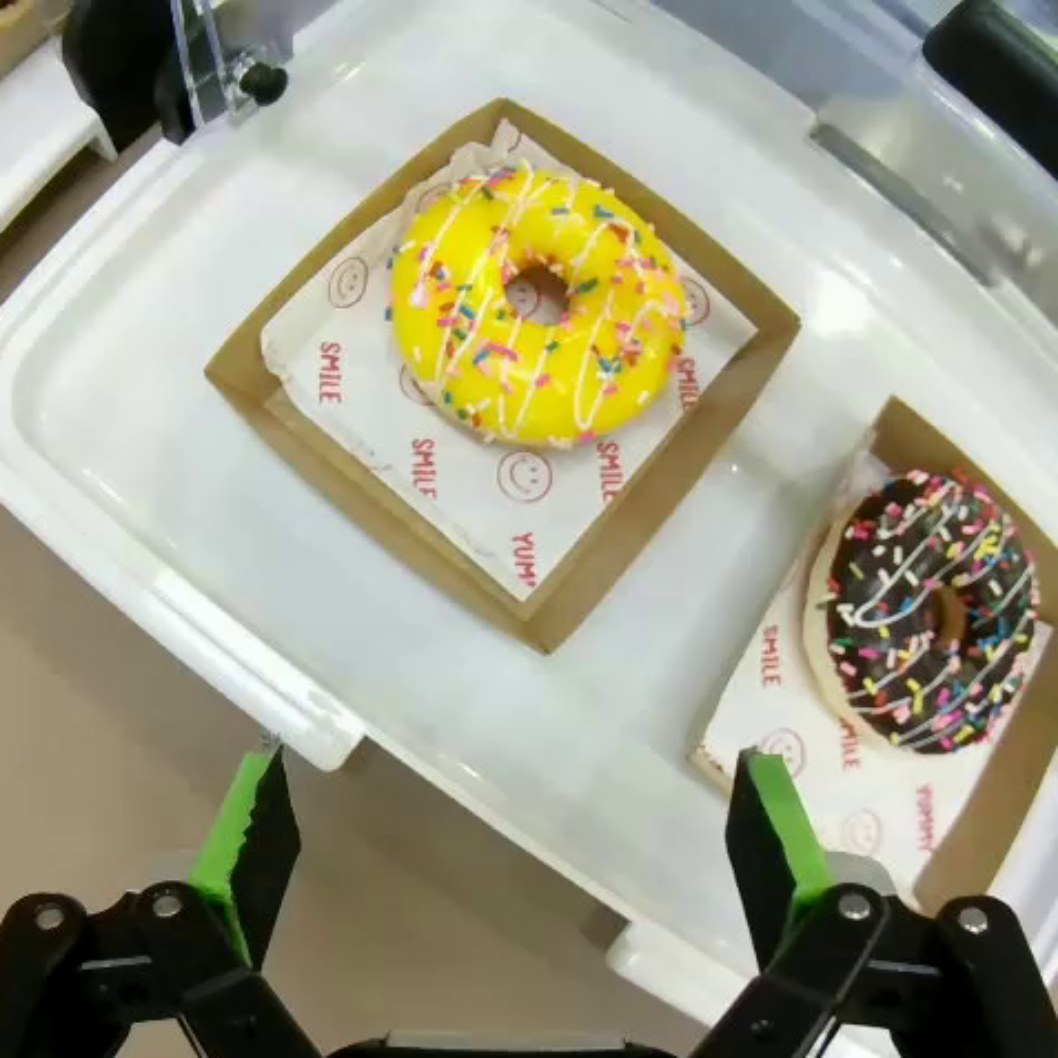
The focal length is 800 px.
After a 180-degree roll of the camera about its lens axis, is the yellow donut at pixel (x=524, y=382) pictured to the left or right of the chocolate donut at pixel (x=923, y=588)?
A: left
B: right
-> B
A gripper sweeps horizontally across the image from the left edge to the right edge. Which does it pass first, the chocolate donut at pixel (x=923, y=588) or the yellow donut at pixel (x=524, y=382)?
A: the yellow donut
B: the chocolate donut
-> A
